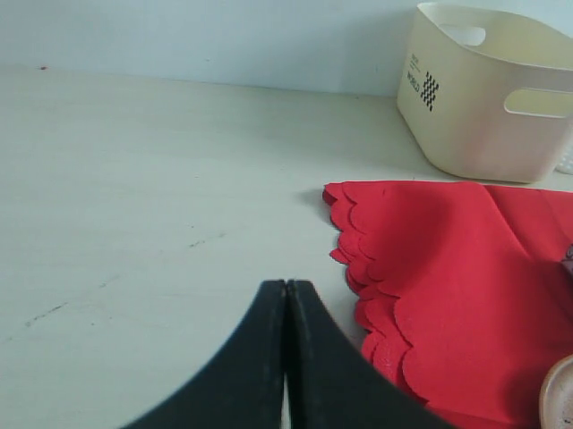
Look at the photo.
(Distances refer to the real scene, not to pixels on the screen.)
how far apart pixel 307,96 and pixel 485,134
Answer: Roughly 276mm.
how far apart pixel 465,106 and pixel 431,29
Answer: Roughly 110mm.
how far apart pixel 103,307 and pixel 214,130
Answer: Roughly 279mm.
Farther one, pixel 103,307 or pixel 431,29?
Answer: Pixel 431,29.
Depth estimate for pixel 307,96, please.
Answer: Roughly 660mm.
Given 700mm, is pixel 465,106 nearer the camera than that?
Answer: Yes.
